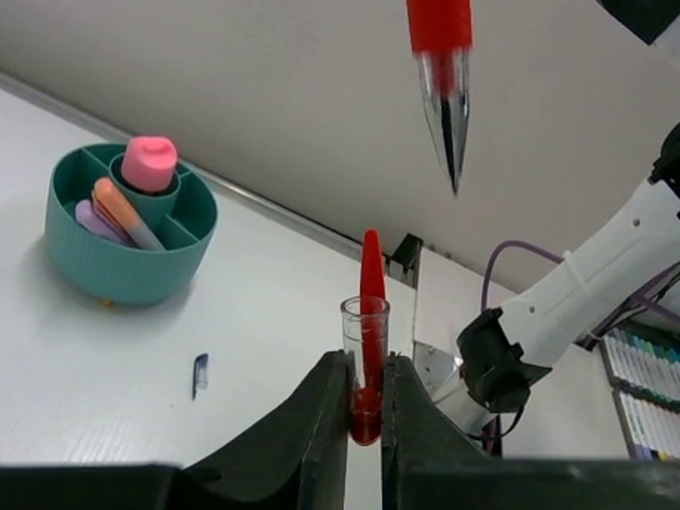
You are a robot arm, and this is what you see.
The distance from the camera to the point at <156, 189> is 21.2 inches.
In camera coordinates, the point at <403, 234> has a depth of 35.3 inches.
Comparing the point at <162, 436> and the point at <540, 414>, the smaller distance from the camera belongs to the point at <162, 436>.
